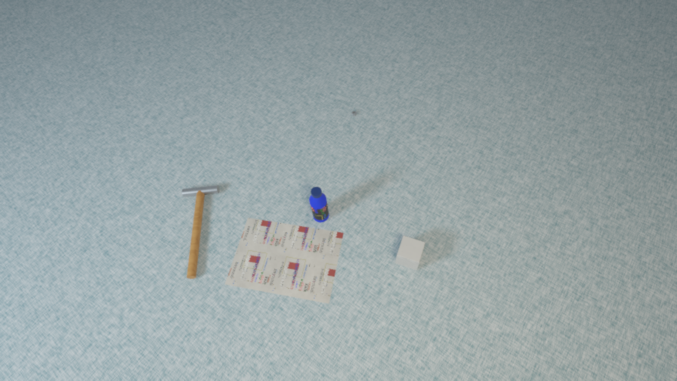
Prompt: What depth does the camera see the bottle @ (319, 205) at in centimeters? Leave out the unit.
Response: 107.3

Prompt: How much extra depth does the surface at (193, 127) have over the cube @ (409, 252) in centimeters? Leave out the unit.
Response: 35.1

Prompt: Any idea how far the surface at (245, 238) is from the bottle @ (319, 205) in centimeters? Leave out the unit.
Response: 25.3

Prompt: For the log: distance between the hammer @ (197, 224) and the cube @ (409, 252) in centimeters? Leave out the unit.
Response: 62.4

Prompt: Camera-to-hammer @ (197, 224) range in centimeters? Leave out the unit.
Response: 115.3

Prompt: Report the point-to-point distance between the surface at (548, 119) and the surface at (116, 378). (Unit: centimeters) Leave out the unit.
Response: 149.1

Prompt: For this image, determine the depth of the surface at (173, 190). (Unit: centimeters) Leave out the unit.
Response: 124.9

